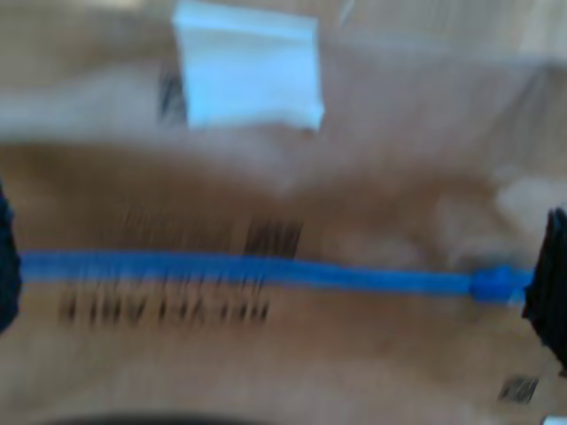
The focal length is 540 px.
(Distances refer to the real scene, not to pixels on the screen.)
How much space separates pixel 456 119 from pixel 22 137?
23.4cm

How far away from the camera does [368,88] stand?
297 millimetres

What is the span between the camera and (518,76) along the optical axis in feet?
1.015

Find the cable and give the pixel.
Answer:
(248, 268)

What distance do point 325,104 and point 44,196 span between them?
0.157m

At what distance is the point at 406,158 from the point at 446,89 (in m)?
0.044

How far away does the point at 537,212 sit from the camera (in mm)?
336

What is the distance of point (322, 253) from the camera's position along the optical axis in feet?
1.050

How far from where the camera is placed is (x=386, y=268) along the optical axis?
32.9 centimetres

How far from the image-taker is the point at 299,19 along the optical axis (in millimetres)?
281

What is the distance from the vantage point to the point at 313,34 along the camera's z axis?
0.284 m

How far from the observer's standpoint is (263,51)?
282 mm

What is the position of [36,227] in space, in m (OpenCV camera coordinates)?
(-0.135, 0.009, 0.289)

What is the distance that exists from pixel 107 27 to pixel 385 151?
161mm

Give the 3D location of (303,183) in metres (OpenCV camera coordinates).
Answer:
(0.008, -0.015, 0.306)
